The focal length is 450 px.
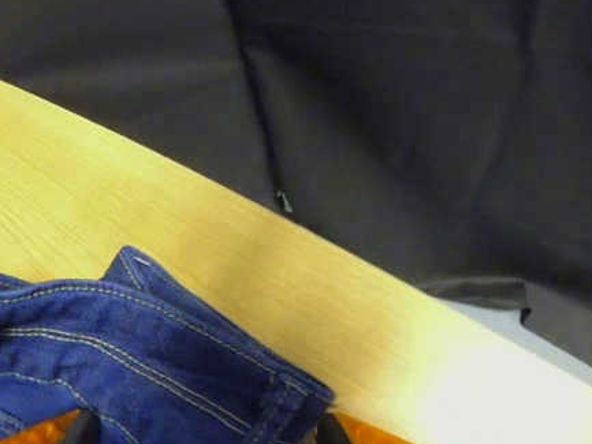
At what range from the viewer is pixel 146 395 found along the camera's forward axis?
0.440 feet

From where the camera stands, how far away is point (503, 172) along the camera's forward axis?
0.488m

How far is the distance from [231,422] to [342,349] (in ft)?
0.160

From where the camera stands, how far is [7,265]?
0.592ft

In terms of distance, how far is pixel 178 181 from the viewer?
0.624 feet

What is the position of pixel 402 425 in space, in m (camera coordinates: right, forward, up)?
(0.041, 0.136, -0.078)

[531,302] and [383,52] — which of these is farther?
[531,302]

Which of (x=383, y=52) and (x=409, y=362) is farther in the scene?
(x=383, y=52)

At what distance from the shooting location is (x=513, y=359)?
0.470ft

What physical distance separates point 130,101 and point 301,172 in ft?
0.799

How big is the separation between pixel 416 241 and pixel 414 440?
1.696 ft

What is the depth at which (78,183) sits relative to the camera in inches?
7.82

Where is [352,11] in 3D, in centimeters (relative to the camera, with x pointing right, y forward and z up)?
(6.1, 35.3, 21.3)

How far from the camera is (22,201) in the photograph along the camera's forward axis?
19.9 centimetres

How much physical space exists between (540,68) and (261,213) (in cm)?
36.3

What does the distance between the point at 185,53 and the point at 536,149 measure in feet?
1.291

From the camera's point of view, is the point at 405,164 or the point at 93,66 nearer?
the point at 93,66

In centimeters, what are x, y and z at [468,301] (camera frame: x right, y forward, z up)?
(31.9, 74.2, -15.4)

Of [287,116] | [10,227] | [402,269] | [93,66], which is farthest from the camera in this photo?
[402,269]

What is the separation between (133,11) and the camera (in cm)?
31.2

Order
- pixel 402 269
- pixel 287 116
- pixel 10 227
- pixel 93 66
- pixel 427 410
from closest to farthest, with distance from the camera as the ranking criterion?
pixel 427 410
pixel 10 227
pixel 93 66
pixel 287 116
pixel 402 269

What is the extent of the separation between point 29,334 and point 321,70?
382 millimetres

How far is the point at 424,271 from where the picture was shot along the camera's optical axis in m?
0.690
